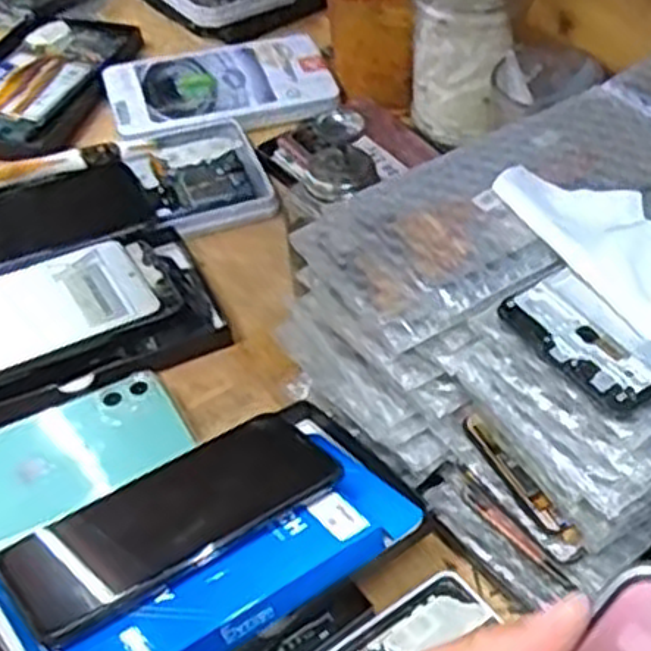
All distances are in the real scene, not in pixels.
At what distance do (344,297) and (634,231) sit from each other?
0.129 m

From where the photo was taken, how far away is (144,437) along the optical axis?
491 mm

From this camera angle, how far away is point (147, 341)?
0.541 metres

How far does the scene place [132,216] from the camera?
0.605 metres

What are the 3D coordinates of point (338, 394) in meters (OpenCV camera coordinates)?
(0.007, 0.033, 0.438)

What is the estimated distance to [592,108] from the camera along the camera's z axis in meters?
0.478

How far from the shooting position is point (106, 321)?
0.540m

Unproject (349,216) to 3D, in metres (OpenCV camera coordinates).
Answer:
(0.012, -0.047, 0.427)

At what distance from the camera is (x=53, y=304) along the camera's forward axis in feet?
1.787

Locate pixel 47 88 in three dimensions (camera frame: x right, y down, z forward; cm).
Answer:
(-19.5, -16.6, 72.2)

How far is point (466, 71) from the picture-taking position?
0.610 meters

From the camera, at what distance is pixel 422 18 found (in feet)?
1.997

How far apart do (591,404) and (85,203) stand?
1.249 feet

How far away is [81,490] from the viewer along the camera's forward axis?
46.5cm

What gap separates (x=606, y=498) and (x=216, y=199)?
36.5cm
